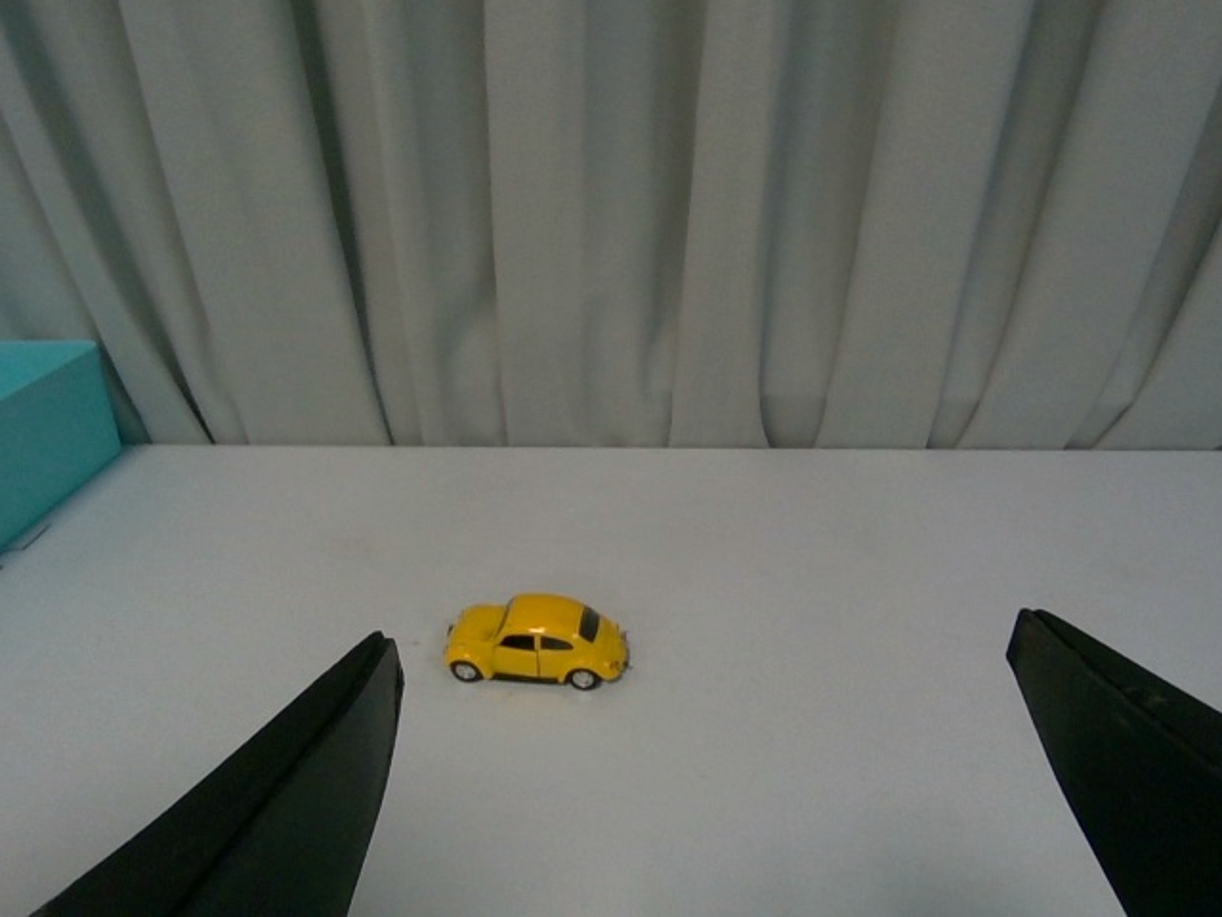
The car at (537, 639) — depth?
41.4cm
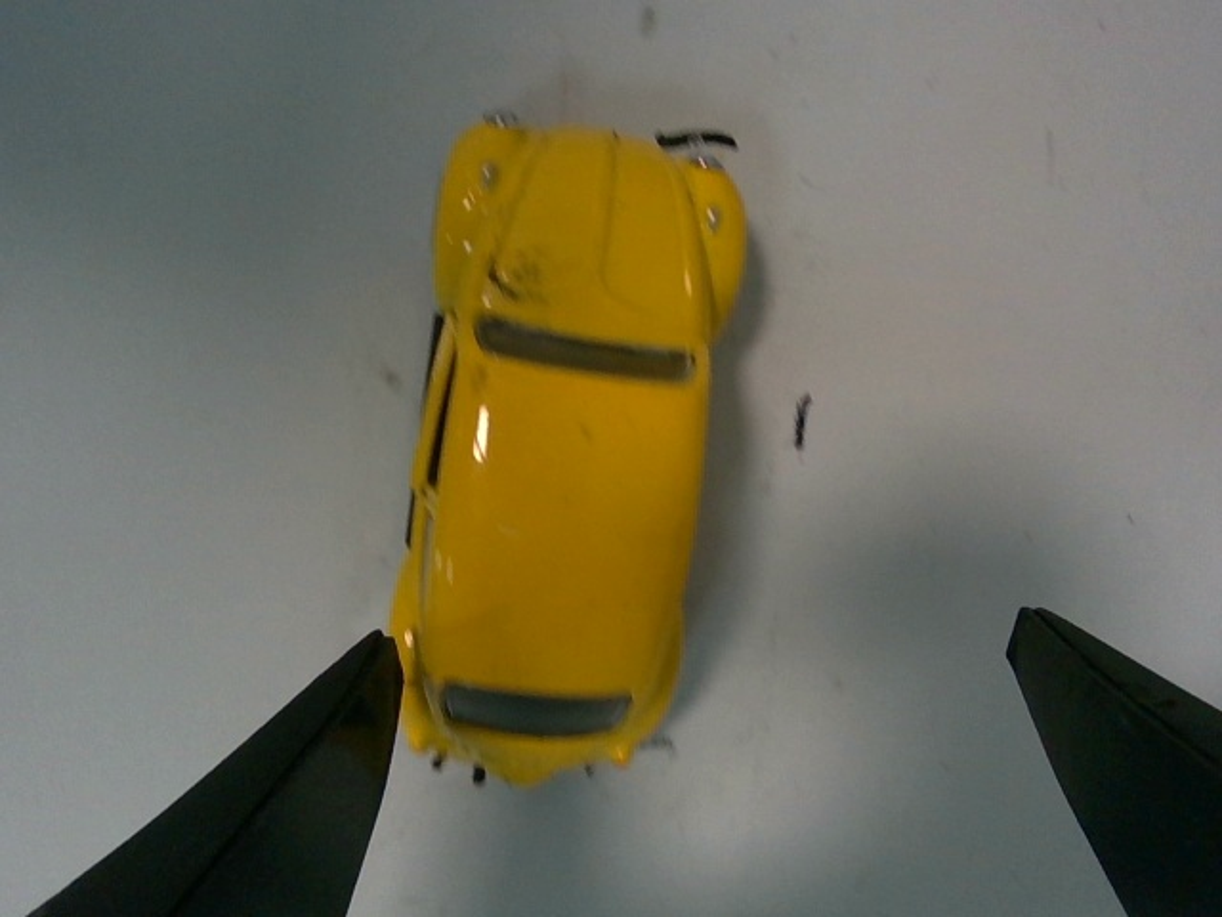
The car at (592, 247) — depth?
10.5cm
